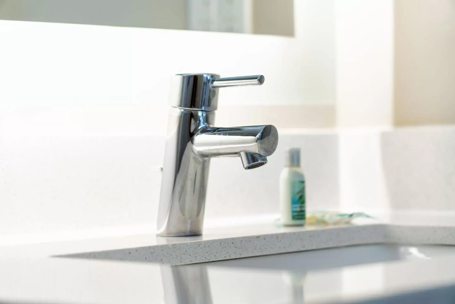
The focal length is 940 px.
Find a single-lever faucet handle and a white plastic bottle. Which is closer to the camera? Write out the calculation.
Single-lever faucet handle: pixel (237, 81), depth: about 94.0 cm
White plastic bottle: pixel (292, 190), depth: about 105.3 cm
Compare the depths: 94.0 < 105.3
Answer: single-lever faucet handle
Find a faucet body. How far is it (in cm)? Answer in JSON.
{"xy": [200, 149], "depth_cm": 96.5}
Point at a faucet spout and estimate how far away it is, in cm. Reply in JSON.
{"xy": [236, 141], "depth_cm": 92.7}
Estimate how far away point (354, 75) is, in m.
1.222
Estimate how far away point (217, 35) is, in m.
1.129
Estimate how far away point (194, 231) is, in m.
0.980
